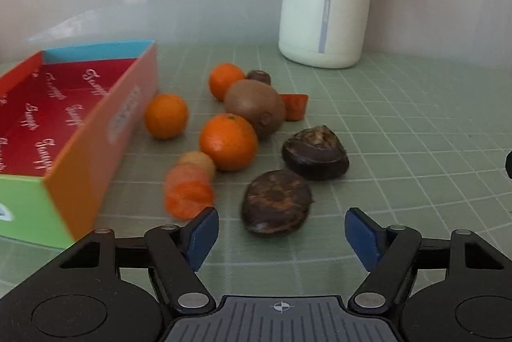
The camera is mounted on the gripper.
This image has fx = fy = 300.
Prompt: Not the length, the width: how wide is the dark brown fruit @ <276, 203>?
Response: 3.9cm

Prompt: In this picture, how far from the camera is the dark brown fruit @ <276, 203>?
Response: 16.2cm

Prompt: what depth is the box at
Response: 22.0cm

